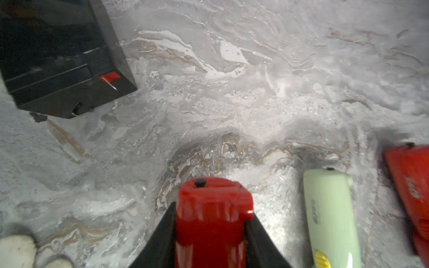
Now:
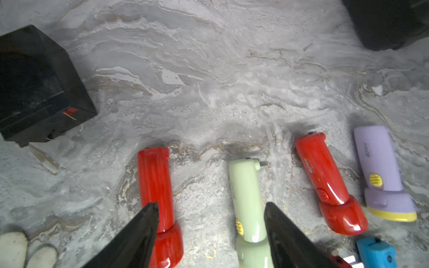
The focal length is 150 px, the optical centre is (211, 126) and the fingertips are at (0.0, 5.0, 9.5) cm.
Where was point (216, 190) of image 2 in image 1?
[281, 206]
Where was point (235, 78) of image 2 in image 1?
[311, 62]
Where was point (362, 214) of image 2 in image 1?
out of view
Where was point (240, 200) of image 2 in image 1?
[328, 226]
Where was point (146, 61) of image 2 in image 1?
[201, 27]
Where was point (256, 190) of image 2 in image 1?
[349, 214]
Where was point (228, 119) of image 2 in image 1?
[301, 114]
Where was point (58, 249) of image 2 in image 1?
[75, 264]
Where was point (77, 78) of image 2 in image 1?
[115, 39]
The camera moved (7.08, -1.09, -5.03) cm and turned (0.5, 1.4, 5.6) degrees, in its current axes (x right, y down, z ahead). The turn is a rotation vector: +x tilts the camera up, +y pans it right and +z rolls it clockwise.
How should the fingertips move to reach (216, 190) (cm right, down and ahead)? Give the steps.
Same point in image 1: (281, 206)
Lens distortion: small
Corrected for the turn = (281, 206) rotated by (-0.5, -1.4, -5.6) degrees = (284, 200)
Shift in x = 284 - 216 = 68 px
Pixels from centre = 284 - 211 = 73 px
Depth = (focal length * move right - pixels from centre * move ahead) / shift = (150 * 7.08 - 73 * (-5.03)) / 68 = (1062 - (-367.19)) / 68 = 1429.19 / 68 = 21.0 cm
Right of the camera ≈ 0.7 cm
Down from the camera ≈ 8.4 cm
From the fingertips = (right, down, depth) - fingertips = (0.7, 8.4, 21.0) - (0.0, 5.0, 9.5) = (0.7, 3.4, 11.5) cm
Between the fingers? no
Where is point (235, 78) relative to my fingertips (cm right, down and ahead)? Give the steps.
Same point in image 1: (311, 62)
Lens distortion: small
Corrected for the turn = (311, 62) rotated by (-0.5, -1.4, -5.6) degrees = (299, 55)
Shift in x = 299 - 235 = 64 px
Pixels from centre = 299 - 211 = 88 px
Depth = (focal length * move right - pixels from centre * move ahead) / shift = (150 * 7.08 - 88 * (-5.03)) / 64 = (1062 - (-442.64)) / 64 = 1504.64 / 64 = 23.5 cm
Right of the camera ≈ 3.7 cm
Down from the camera ≈ -7.1 cm
From the fingertips = (right, down, depth) - fingertips = (3.7, -7.1, 23.5) - (0.0, 5.0, 9.5) = (3.7, -12.1, 14.0) cm
Between the fingers? no
